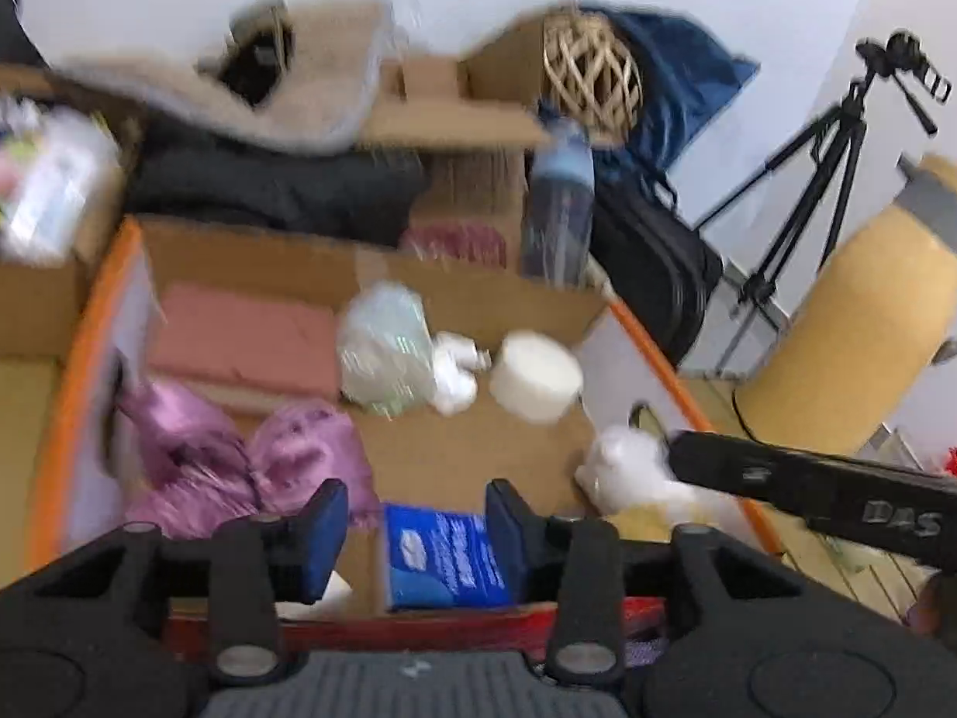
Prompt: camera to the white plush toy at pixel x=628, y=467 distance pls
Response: 0.30 m

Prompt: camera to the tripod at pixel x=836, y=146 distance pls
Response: 0.77 m

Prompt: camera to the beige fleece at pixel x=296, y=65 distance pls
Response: 0.48 m

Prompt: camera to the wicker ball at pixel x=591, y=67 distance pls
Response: 0.71 m

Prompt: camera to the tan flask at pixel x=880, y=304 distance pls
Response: 0.35 m

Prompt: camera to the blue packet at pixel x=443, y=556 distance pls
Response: 0.24 m

